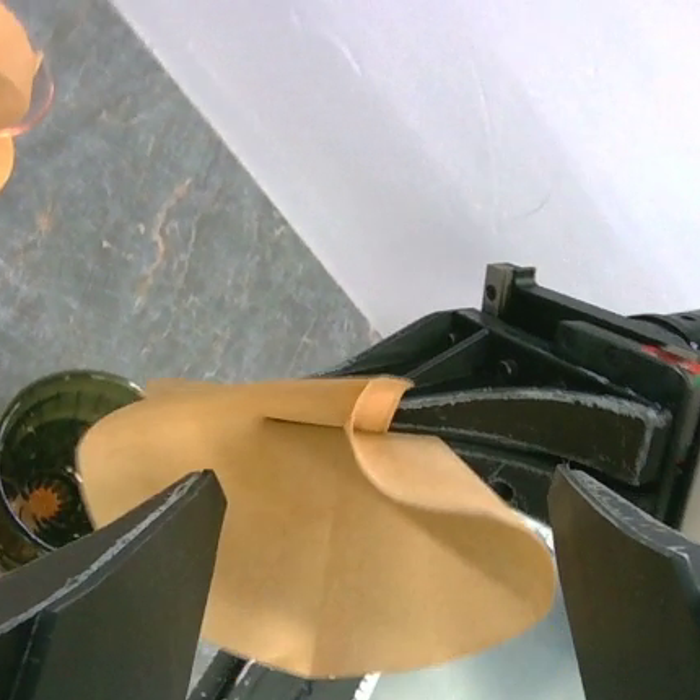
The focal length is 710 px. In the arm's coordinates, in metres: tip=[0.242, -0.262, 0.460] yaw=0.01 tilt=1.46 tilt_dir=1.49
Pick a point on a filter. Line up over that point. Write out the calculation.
Filter: at (342, 536)
Where the gripper would land: (245, 545)
Gap right in the picture: about 0.020 m
Gap up in the picture: about 0.004 m
Picture right, in the arm's axes = (cos(yaw), sin(yaw)) = (cos(0.01), sin(0.01)) = (1.000, 0.010)
Picture up, in the arm's axes = (-sin(yaw), cos(yaw)) = (-0.010, 1.000)
Move = gap right * picture right + gap up * picture up = 0.020 * (1.000, 0.010) + 0.004 * (-0.010, 1.000) = (0.020, 0.004) m
Target = tip + move = (0.242, -0.262) + (0.020, 0.004) = (0.262, -0.258) m
Distance to move = sqrt(0.020^2 + 0.004^2) = 0.02040 m
Lined up before moving (within 0.02 m)? 0.02040 >= 0.02, so no
